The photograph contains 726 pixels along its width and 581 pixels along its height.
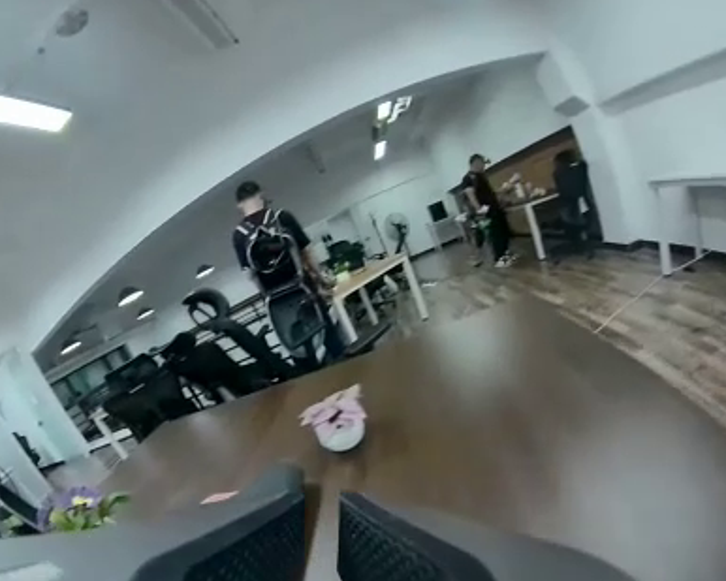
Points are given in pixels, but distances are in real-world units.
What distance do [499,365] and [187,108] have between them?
3.344 metres

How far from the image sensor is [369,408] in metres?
0.430

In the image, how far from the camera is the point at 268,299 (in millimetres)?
1710

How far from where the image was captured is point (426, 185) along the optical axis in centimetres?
553.9

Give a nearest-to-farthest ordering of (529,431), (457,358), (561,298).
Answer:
(529,431), (457,358), (561,298)

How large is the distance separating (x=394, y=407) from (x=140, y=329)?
6.102m

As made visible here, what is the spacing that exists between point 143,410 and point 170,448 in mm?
1207

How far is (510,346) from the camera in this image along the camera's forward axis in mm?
441

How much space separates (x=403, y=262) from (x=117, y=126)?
3.399 m

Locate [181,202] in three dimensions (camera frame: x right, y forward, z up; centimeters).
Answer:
(-177.9, 252.0, 96.6)

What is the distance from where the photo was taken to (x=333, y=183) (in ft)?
17.877

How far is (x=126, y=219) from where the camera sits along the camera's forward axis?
2508mm

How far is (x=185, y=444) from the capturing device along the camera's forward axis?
0.543 meters

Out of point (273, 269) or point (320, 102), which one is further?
point (320, 102)

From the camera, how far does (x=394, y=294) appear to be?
4.546 metres

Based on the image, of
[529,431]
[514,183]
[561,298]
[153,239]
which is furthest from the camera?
[514,183]

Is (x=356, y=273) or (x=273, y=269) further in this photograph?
(x=356, y=273)

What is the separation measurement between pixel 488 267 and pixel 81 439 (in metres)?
7.097

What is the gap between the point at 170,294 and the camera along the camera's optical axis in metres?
4.651

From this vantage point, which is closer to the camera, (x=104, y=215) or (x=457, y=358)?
(x=457, y=358)

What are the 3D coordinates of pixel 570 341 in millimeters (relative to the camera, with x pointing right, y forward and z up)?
(316, 382, -63)

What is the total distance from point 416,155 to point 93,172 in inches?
201.25

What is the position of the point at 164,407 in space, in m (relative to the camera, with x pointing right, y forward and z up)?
(-1.285, 1.444, -0.715)
